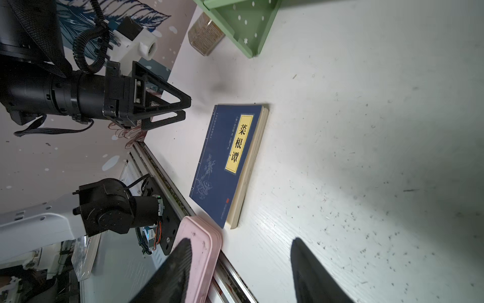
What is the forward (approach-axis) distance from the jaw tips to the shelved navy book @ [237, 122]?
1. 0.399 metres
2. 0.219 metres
2.
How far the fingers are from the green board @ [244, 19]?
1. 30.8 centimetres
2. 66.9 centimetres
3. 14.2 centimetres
1.
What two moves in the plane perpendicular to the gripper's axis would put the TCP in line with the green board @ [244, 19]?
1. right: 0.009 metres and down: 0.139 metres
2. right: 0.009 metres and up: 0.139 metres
2.
